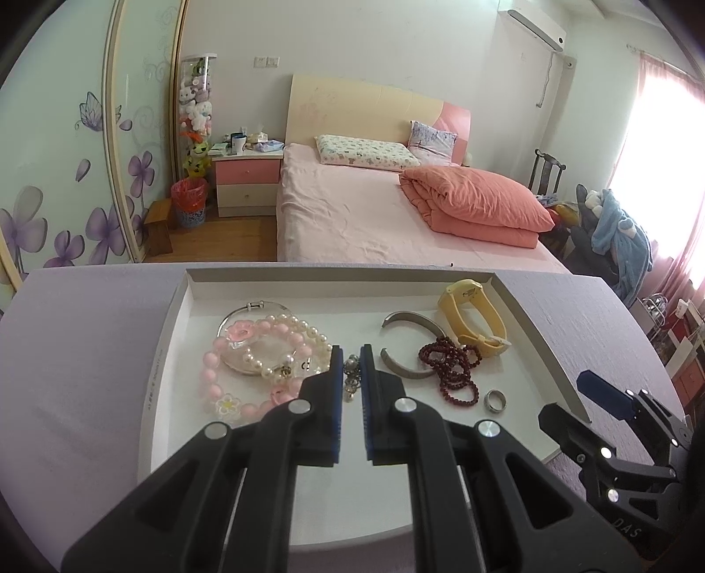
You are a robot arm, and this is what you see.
the spot at 264,152 range from camera:
153.3 cm
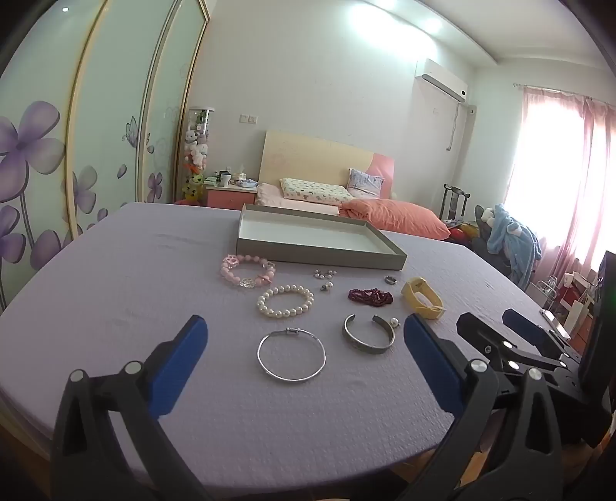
the spot at 119,350 range from camera:
16.3 cm
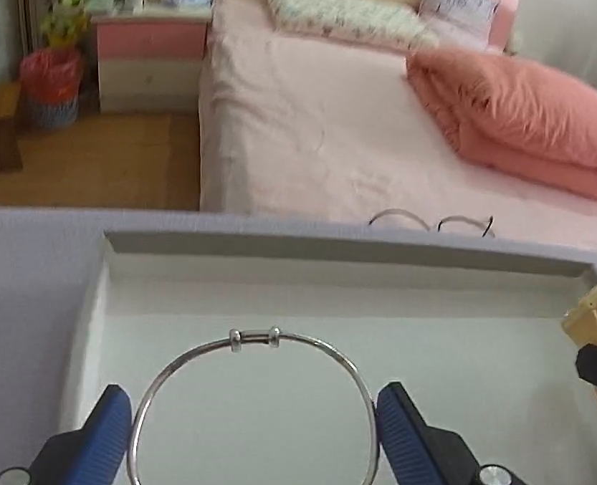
the spot at 211,185 range from camera:
101.8 cm
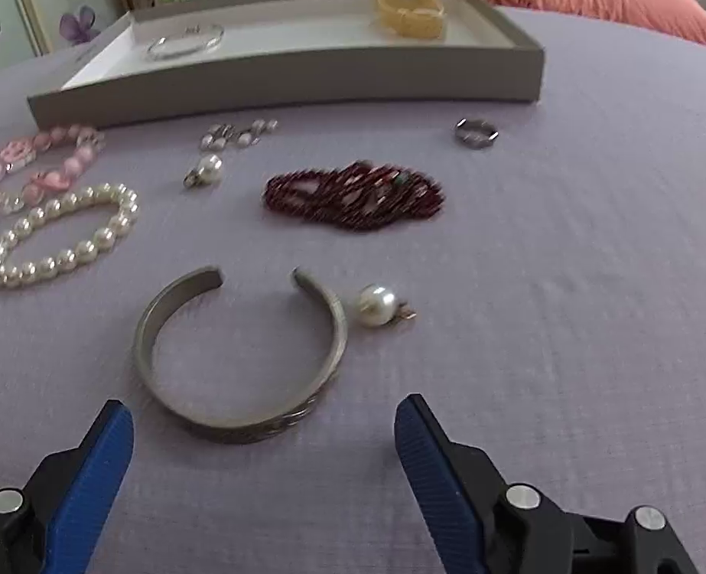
the spot at 330,157 range from camera:
21.9 cm
